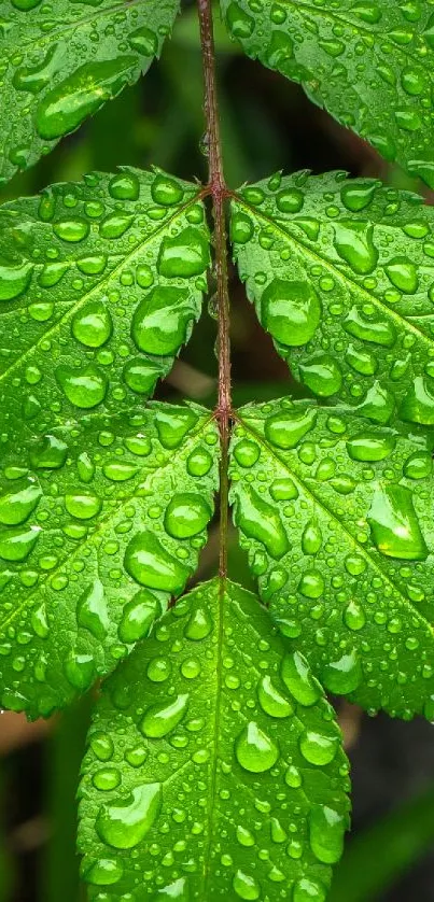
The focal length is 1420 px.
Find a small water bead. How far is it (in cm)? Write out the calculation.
Pixel: (81, 95)
Edges: (37, 128), (134, 56)
Apparent size = sqrt((134 - 37)**2 + (128 - 56)**2) = 121 px
True size ~ 1.0 cm
Depth = focal length * true size / apparent size = 1420 * 1.0 / 121 = 11.7 cm
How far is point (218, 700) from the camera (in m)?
0.110
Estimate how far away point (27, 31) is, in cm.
11.7
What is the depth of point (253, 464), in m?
0.115
